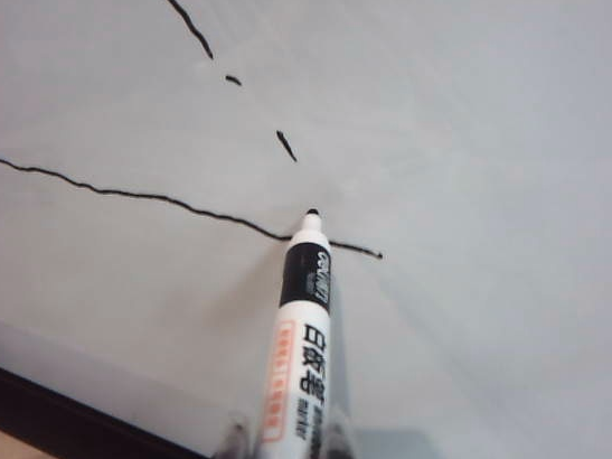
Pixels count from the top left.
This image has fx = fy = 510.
Prompt: Where along the depth axis is pixel [602, 144], counting from the camera?
Response: about 13.8 centimetres

Prompt: How far off is pixel [285, 244] from whoever took this picture?
Response: about 20.5 centimetres

Prompt: What depth does the camera see pixel [281, 349] at?
Response: about 11.4 centimetres

Prompt: how far away is pixel [547, 447] from the camera in this shot
Response: about 19.5 centimetres

Prompt: What's the depth to pixel [71, 195]?
Response: about 25.1 centimetres

Prompt: I'm wondering how far pixel [281, 349] is from pixel [181, 115].
Response: about 11.7 centimetres

